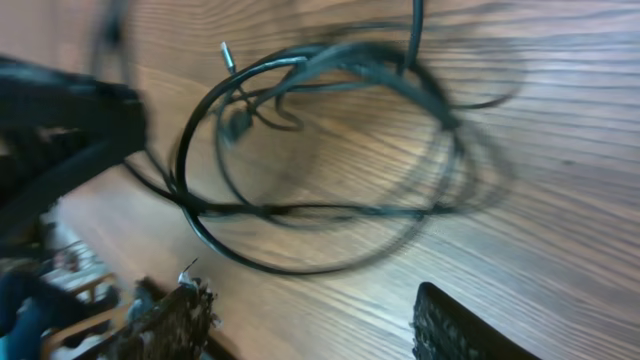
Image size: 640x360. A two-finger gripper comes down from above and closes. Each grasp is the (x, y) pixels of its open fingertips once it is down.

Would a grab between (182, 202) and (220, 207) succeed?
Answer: No

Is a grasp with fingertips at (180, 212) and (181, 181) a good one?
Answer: Yes

